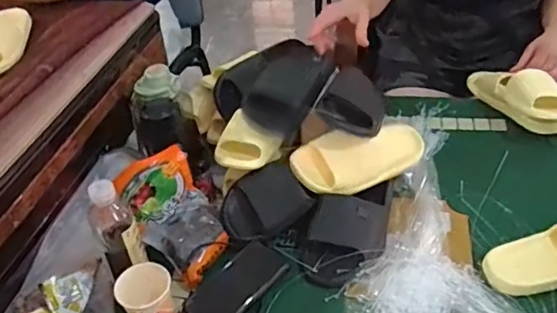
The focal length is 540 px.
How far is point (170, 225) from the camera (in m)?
0.78
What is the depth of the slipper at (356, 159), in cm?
90.3
